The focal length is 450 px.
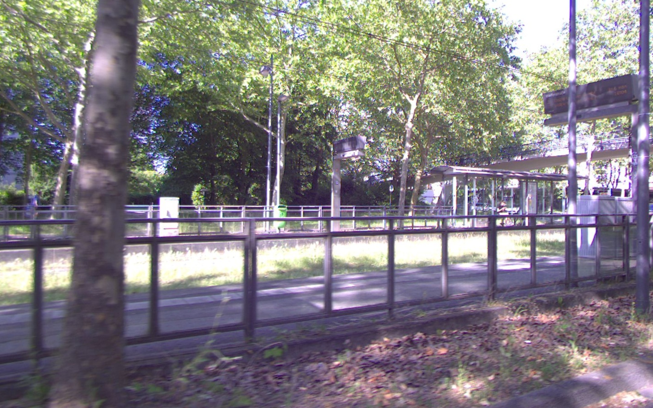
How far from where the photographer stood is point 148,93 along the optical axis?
1271 inches

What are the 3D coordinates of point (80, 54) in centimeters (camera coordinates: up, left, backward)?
(81, 138, -257)

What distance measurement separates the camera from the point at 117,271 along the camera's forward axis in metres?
8.16

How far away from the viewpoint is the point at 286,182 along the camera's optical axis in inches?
1500

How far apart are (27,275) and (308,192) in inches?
1385

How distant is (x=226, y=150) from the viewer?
3579 cm

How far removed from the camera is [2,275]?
754 centimetres

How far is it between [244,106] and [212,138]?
6.04 metres

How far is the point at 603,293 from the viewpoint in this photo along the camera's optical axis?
5.80 metres

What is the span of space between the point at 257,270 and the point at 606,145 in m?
34.0

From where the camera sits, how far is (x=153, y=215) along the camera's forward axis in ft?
10.7

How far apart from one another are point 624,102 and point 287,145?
3550cm

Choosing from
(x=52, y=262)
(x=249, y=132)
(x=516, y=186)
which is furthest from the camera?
(x=249, y=132)

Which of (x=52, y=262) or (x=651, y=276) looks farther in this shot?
(x=52, y=262)

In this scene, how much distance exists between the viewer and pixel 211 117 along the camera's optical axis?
32.7 meters

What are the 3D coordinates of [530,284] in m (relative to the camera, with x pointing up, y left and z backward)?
(-1.01, -2.66, -5.73)

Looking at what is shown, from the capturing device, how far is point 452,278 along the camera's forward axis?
617 centimetres

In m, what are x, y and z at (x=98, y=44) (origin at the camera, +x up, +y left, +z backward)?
(0.86, 1.28, -2.56)

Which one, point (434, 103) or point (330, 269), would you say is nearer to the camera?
point (330, 269)

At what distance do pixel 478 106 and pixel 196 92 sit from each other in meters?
19.4

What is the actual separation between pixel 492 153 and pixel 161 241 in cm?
3839

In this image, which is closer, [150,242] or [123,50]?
[123,50]

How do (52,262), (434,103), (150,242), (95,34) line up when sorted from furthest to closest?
(434,103), (52,262), (150,242), (95,34)
